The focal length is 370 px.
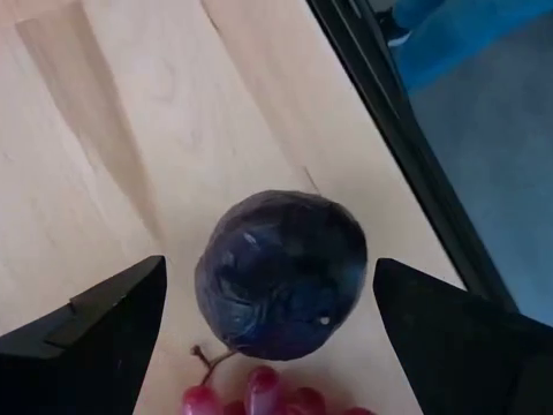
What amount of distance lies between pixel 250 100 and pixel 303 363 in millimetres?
126

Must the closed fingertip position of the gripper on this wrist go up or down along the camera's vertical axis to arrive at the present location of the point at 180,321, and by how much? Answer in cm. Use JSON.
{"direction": "down", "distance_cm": 3.0}

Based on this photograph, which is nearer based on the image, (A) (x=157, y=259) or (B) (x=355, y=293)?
(A) (x=157, y=259)

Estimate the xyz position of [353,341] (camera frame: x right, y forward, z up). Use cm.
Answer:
(3.6, 18.2, -6.4)

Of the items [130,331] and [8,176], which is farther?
[8,176]

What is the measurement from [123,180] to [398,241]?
0.446 feet

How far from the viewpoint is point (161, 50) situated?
17.0cm

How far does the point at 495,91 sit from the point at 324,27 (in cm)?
113.1

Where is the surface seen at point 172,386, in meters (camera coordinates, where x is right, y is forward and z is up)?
(-0.045, 0.157, -0.078)

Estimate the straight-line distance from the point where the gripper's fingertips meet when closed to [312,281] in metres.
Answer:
0.012

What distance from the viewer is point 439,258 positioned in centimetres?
19.9

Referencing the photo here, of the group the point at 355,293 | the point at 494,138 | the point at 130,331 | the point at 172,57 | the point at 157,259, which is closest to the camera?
the point at 130,331

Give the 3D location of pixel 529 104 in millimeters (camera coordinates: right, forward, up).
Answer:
(733, 1148, 300)

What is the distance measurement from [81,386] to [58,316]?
14 mm

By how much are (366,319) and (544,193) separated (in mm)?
1199

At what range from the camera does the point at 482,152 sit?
3.597ft

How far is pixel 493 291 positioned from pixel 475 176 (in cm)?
99.3

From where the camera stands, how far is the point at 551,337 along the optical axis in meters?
0.068

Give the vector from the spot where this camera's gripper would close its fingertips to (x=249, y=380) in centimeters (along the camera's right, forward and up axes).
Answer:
(-1.2, 4.4, -5.2)

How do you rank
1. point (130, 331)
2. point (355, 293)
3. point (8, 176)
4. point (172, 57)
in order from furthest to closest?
point (172, 57) → point (8, 176) → point (355, 293) → point (130, 331)

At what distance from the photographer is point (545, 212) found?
113.0cm

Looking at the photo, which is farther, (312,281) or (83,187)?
(83,187)

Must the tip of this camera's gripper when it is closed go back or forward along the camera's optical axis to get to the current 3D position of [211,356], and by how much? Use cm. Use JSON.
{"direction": "forward", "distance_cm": 5.3}

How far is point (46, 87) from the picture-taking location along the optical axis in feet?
0.508

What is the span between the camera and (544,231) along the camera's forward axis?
1124mm

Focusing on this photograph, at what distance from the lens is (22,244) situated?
0.479 feet

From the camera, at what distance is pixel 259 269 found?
0.367ft
